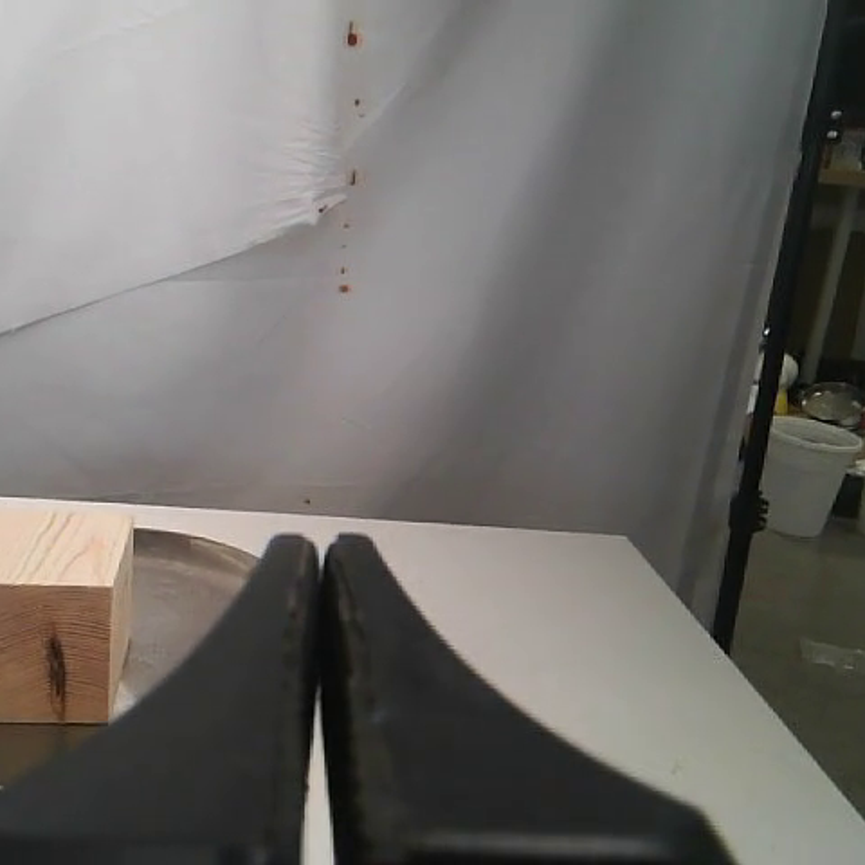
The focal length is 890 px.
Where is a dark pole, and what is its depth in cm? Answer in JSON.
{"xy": [748, 500], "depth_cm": 99.8}
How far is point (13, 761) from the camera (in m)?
0.43
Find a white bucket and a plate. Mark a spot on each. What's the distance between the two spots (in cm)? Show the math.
White bucket: at (808, 455), depth ≈ 281.9 cm
Plate: at (188, 577), depth ≈ 60.7 cm
Offset in the image plane ≈ 165.5 cm
Depth offset = 281.9 - 60.7 = 221.2 cm
Distance = √(offset in the image plane² + depth offset²) = √(165.5² + 221.2²) = 276.3 cm
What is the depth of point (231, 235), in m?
0.96
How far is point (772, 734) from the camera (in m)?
0.51
